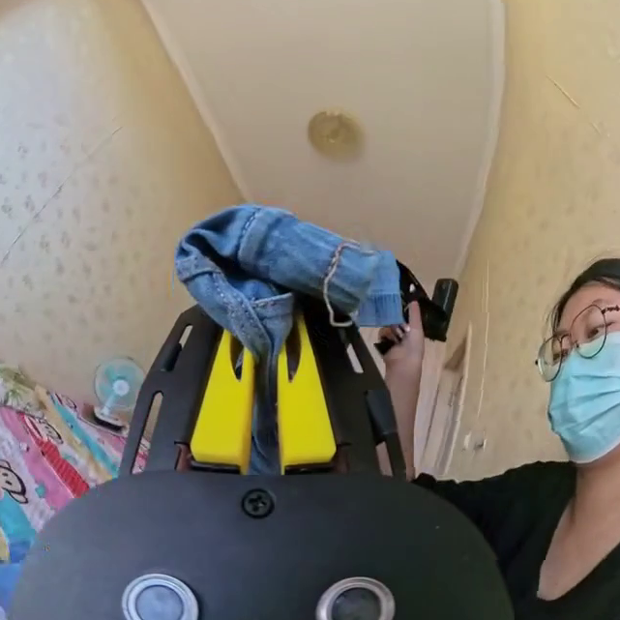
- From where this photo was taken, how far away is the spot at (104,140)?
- About 1.134 metres
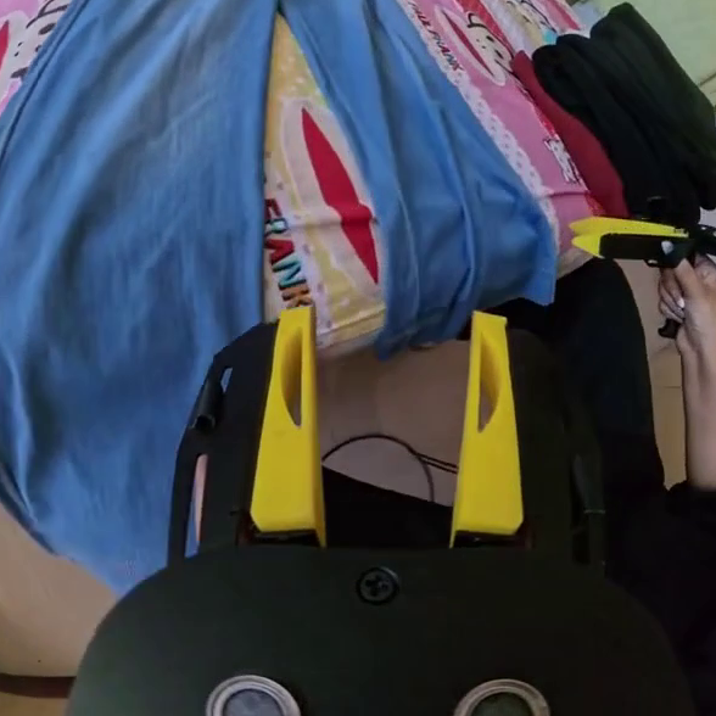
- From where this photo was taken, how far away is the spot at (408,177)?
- About 0.290 metres
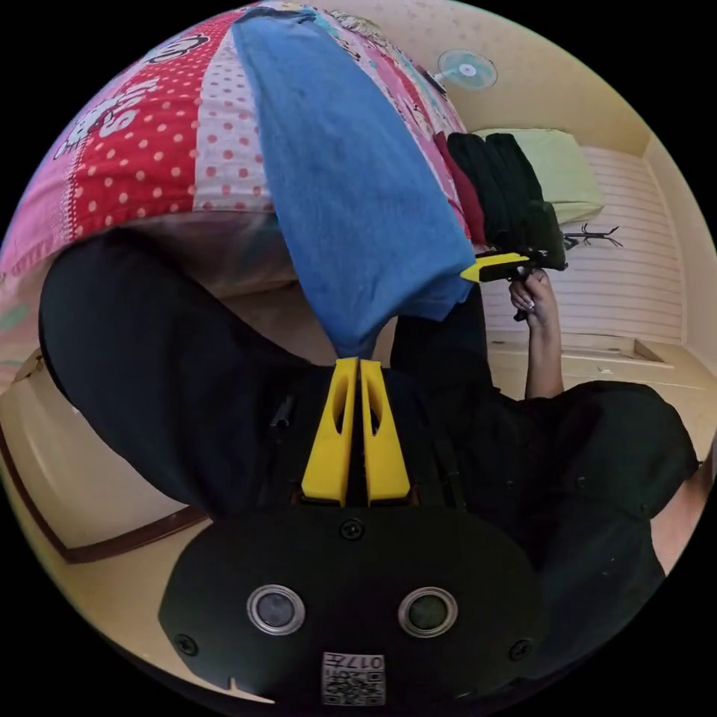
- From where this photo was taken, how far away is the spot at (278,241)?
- About 0.234 metres
